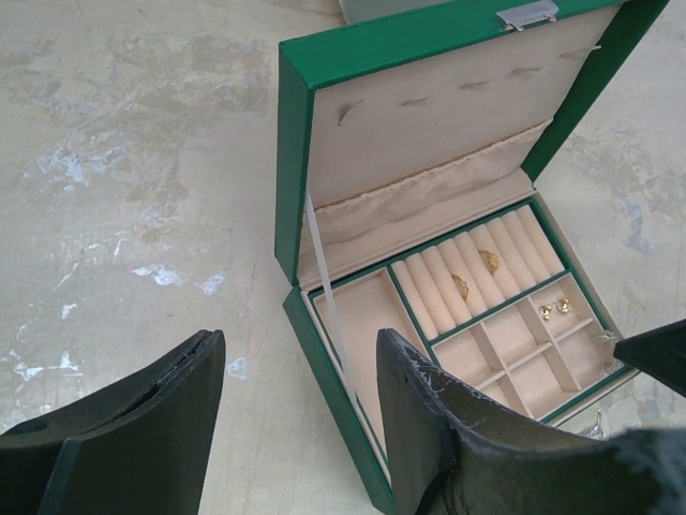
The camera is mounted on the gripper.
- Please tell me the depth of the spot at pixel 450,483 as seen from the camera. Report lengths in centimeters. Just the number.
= 7
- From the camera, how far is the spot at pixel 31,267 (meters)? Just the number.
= 0.33
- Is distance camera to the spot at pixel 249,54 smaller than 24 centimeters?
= no
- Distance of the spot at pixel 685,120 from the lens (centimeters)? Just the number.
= 56
